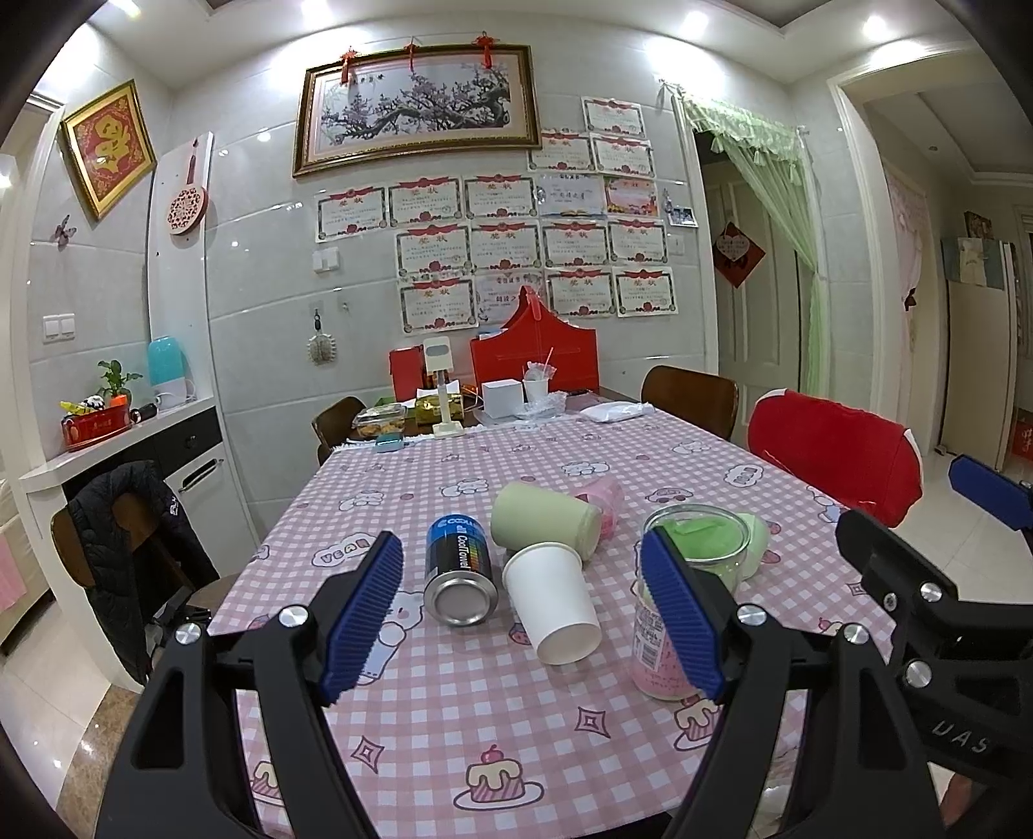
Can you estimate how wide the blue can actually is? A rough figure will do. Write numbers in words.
Two inches.
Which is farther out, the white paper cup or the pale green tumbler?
The pale green tumbler.
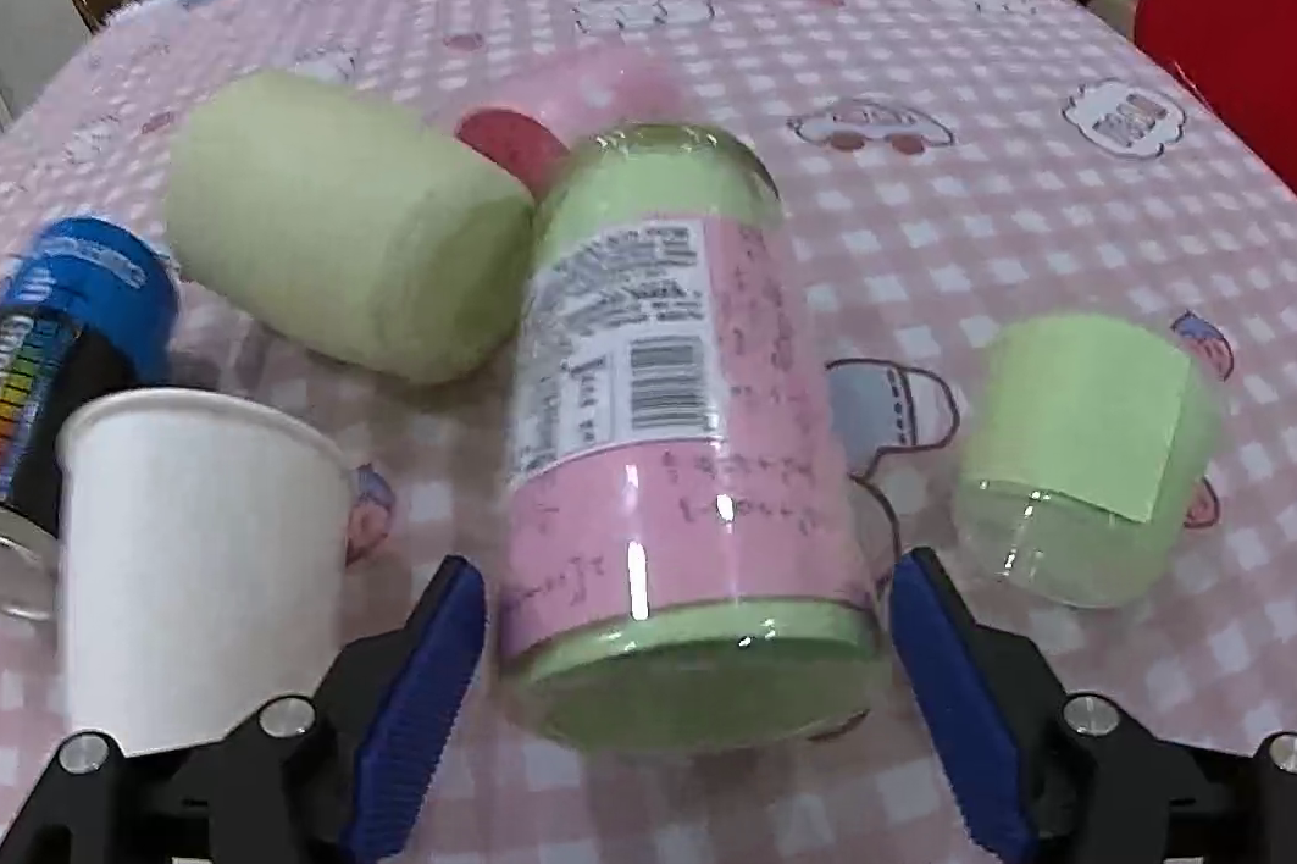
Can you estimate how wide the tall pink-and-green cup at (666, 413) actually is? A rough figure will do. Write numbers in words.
Two inches.
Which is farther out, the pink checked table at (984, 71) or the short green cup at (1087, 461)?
The pink checked table.
